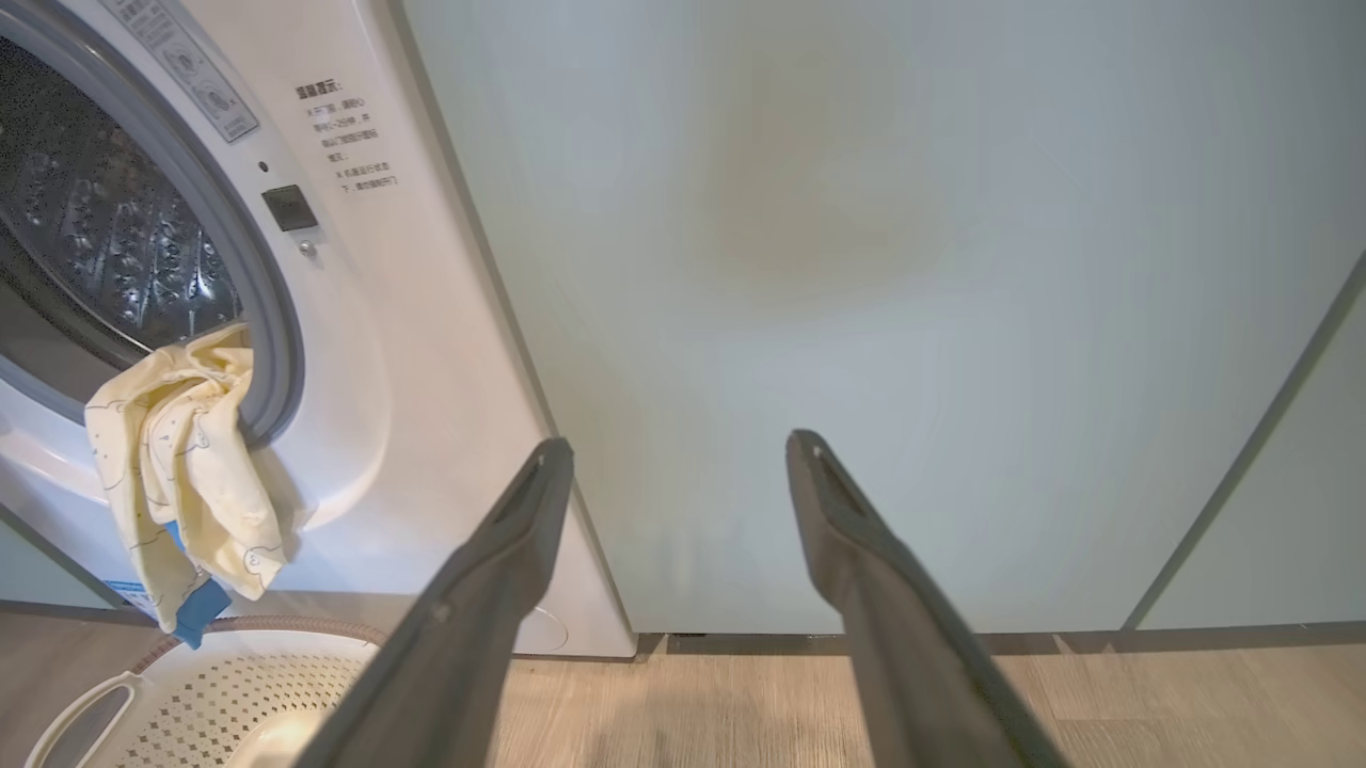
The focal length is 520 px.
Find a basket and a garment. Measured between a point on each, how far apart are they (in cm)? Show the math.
Basket: at (263, 675), depth: about 50.2 cm
Garment: at (177, 473), depth: about 37.6 cm
Offset across the image: about 22.9 cm
Depth offset = 50.2 - 37.6 = 12.6 cm
Total distance = sqrt(offset across the image^2 + depth offset^2) = sqrt(22.9^2 + 12.6^2) = 26.1 cm
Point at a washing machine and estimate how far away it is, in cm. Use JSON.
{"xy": [229, 182], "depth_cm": 26.7}
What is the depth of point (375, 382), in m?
0.330
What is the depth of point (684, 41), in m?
0.197
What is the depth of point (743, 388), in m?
0.297
